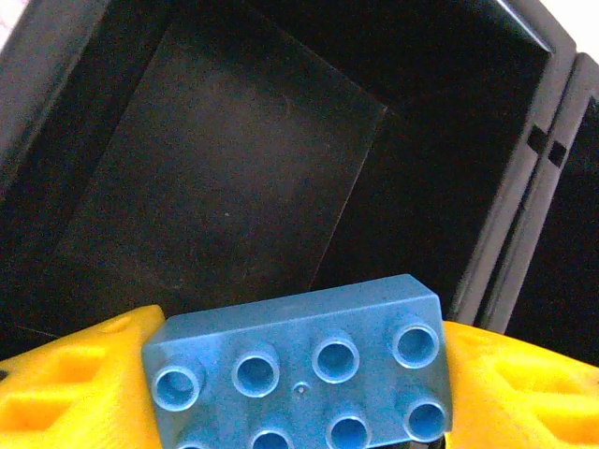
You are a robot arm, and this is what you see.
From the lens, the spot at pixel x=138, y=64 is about 11.8 centimetres away.
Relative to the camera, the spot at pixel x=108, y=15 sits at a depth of 6.3 centimetres.
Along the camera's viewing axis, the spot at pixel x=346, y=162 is 16.9 centimetres out.
